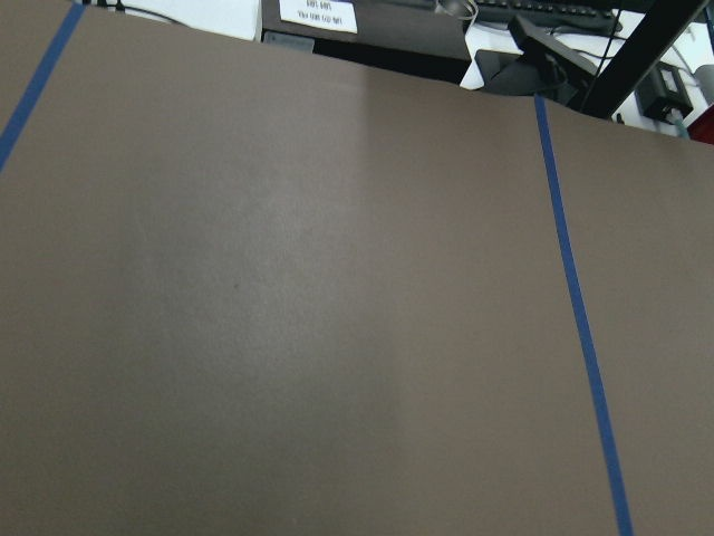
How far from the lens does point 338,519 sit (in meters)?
0.266

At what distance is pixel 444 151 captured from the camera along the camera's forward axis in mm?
423

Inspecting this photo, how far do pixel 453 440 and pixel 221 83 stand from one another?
307mm

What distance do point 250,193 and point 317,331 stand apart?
0.356 ft

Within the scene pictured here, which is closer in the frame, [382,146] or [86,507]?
[86,507]

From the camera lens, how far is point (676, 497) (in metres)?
0.322

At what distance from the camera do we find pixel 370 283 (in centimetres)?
34.1

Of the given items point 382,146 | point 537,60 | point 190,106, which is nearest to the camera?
point 190,106

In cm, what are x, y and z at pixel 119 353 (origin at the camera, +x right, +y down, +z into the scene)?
(-12.8, 4.7, 27.8)

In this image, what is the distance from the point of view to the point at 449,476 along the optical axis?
29.1cm

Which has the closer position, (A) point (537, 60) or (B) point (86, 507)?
(B) point (86, 507)

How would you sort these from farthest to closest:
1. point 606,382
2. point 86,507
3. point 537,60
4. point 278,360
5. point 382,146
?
1. point 537,60
2. point 382,146
3. point 606,382
4. point 278,360
5. point 86,507

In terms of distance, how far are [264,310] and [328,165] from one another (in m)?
0.129

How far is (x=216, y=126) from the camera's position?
374 millimetres

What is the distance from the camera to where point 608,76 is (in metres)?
0.549

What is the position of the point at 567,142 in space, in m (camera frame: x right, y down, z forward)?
(0.192, -0.113, 0.470)

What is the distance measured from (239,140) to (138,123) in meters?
0.069

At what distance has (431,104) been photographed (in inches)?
17.66

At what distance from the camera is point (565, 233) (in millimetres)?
412

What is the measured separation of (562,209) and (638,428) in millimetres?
177

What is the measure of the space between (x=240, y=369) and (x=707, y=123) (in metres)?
0.672

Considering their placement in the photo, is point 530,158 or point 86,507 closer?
point 86,507

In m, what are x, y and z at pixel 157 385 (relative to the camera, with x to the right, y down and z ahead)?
(-0.106, 0.064, 0.275)
